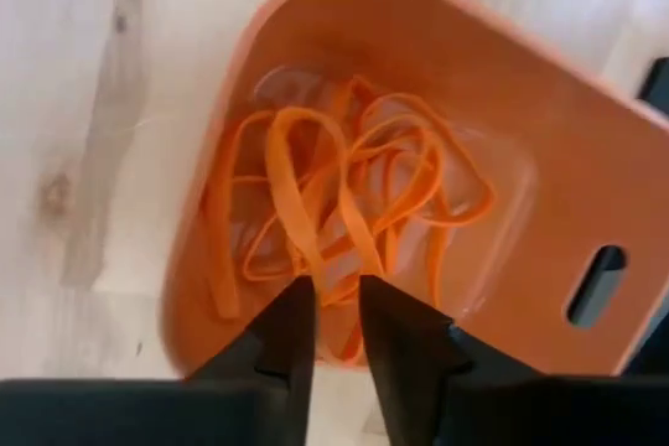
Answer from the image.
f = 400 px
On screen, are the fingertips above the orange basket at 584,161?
no
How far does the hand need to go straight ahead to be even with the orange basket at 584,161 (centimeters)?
about 4.5 centimeters
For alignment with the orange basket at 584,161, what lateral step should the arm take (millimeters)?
92 millimeters right
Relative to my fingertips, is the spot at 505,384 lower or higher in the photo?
lower
